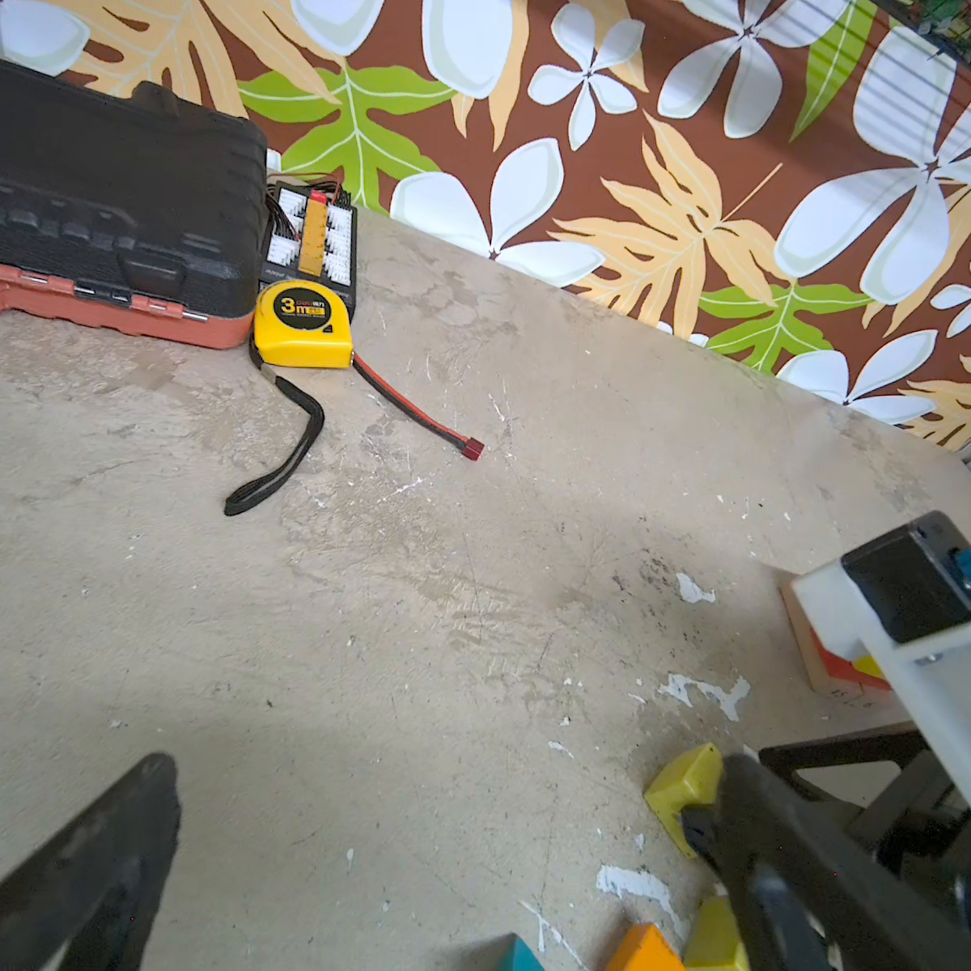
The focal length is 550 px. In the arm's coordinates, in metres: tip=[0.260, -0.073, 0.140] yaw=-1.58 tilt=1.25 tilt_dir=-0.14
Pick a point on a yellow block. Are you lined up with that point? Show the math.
Yellow block: at (684, 783)
Where the gripper would land if lowered straight down: (294, 911)
Offset right in the image: about 0.158 m
Offset up in the image: about 0.044 m
Image right, in the arm's axes = (cos(yaw), sin(yaw)) = (cos(-1.58), sin(-1.58)) = (-0.009, -1.000)
Image up, in the arm's axes = (-sin(yaw), cos(yaw)) = (1.000, -0.009)
Move = offset right * image right + offset up * image up = 0.158 * (-0.009, -1.000) + 0.044 * (1.000, -0.009) = (0.043, -0.158) m
New position = tip + move = (0.260, -0.073) + (0.043, -0.158) = (0.303, -0.231) m
Distance to move = sqrt(0.043^2 + (-0.158)^2) = 0.164 m
Lined up (within 0.02 m)? 0.164 >= 0.02, so no
